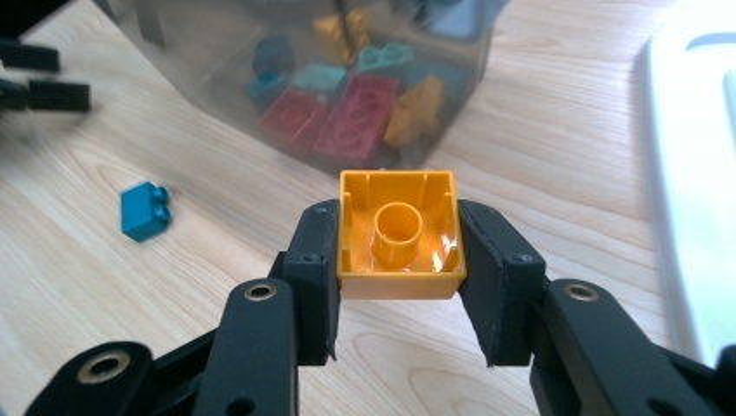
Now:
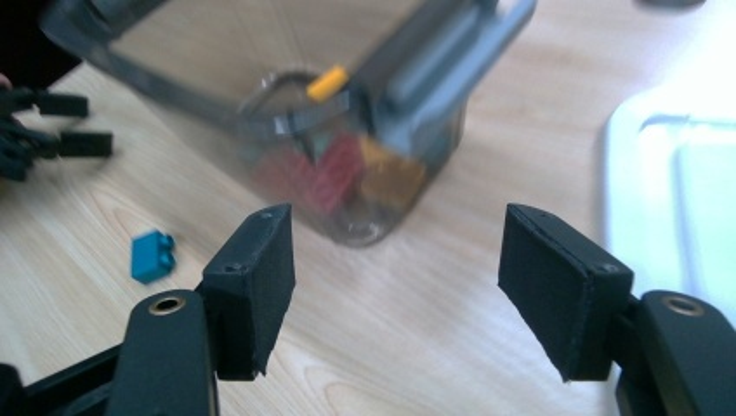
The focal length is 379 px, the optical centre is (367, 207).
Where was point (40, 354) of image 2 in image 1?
[22, 323]
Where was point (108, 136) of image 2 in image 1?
[85, 86]
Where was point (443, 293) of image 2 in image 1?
hidden
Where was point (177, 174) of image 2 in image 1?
[167, 125]
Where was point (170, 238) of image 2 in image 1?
[164, 190]
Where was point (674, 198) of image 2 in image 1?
[728, 121]
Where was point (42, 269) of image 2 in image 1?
[18, 233]
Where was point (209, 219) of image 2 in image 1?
[206, 170]
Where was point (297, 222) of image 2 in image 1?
[307, 168]
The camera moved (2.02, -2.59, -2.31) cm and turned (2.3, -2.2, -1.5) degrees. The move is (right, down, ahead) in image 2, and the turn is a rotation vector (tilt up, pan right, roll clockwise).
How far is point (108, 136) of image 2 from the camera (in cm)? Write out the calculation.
Same point in image 1: (85, 86)
Lens distortion: small
With the camera's turn undone = (85, 86) rotated by (-2.3, 2.2, 1.5) degrees = (113, 99)
Parallax in y = 99 − 136 = -37 px
Pixels from centre = 99 − 207 = -108 px
Depth = (focal length × move down − pixels from centre × move ahead) / parallax = (379 × (-2.59) − (-108) × (-2.31)) / (-37) = (-981.61 − 249.48) / (-37) = -1231.09 / (-37) = 33.3 cm
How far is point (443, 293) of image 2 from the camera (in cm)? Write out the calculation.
Same point in image 1: hidden, so can't triangulate
Depth by eye ≈ 21.0 cm
